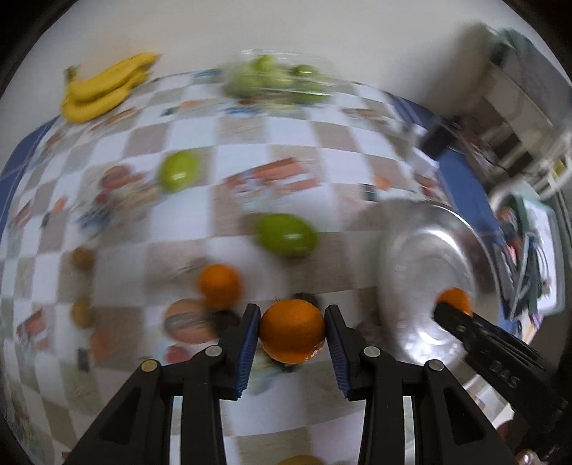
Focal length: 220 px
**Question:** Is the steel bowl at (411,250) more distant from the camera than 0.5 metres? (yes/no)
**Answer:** No.

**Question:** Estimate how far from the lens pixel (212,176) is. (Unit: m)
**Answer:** ~0.220 metres.

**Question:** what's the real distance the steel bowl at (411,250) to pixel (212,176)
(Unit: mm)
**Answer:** ~245 millimetres.

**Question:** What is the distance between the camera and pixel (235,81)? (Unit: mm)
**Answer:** ~249 millimetres.

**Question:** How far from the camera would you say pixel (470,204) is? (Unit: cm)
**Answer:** ~31.0 centimetres.

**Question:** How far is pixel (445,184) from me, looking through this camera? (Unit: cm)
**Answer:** ~30.7 centimetres.

